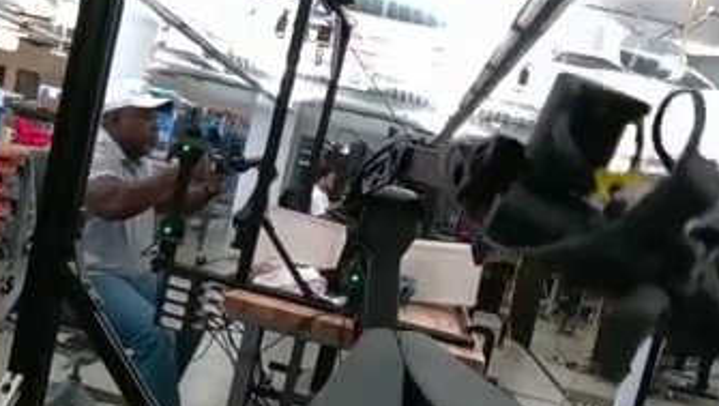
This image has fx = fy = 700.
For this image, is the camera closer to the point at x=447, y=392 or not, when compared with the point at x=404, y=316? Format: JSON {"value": true}
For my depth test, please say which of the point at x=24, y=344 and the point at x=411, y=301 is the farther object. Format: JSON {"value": "point at x=411, y=301"}
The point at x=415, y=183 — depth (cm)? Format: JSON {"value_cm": 74.6}
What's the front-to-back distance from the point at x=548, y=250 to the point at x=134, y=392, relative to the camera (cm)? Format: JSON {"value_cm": 29.9}
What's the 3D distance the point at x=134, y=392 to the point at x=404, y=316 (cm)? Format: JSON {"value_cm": 144.8}
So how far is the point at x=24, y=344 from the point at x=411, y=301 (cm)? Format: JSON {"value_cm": 179.3}
